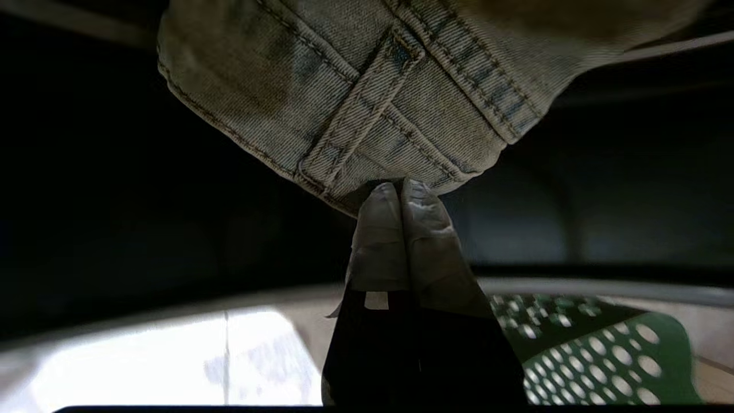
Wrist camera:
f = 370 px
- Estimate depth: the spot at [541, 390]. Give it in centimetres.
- Its depth is about 56.3 centimetres.
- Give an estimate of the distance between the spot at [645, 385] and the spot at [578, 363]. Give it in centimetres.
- Roughly 8.3 centimetres.
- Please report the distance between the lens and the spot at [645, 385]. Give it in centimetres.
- Approximately 42.0 centimetres.
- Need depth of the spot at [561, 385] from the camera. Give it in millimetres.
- 527 millimetres from the camera.
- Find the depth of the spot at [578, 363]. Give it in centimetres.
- About 49.5 centimetres from the camera.
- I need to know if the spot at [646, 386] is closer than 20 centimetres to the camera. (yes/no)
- No.
